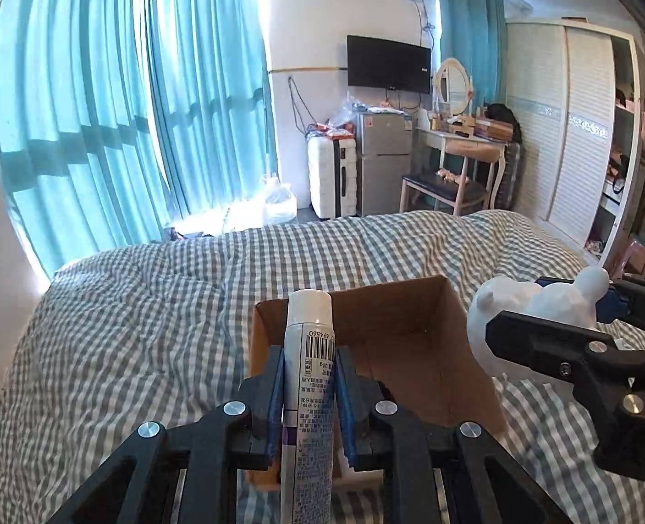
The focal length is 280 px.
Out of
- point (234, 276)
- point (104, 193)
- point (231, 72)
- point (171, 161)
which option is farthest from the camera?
point (171, 161)

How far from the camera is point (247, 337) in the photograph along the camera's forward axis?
369 millimetres

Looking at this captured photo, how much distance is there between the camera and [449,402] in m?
0.283

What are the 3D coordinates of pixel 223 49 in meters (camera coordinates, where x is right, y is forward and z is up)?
(-0.711, 1.581, 1.627)

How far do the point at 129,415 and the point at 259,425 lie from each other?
26.7cm

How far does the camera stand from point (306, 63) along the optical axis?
1735mm

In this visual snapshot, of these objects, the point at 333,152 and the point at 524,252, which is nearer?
the point at 524,252

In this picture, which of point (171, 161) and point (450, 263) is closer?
point (450, 263)

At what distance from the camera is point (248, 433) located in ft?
0.219

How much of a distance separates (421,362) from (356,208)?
6.097 ft

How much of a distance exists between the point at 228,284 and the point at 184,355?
0.154 metres

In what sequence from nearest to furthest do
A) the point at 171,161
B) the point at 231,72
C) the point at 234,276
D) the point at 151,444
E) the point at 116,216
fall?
the point at 151,444, the point at 234,276, the point at 116,216, the point at 231,72, the point at 171,161

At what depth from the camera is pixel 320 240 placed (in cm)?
56.2

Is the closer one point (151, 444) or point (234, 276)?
point (151, 444)

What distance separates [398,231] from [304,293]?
1.528ft

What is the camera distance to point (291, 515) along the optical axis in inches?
2.89

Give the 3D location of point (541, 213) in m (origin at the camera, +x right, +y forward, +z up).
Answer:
(2.075, 2.050, 0.504)

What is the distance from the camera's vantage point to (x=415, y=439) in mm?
61

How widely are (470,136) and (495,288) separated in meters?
2.354

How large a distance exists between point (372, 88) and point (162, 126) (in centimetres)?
163.7

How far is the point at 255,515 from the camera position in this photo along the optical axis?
18.8cm

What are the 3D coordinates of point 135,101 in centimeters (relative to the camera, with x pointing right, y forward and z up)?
(-122.6, 136.5, 112.1)

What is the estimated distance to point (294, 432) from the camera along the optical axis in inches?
3.44
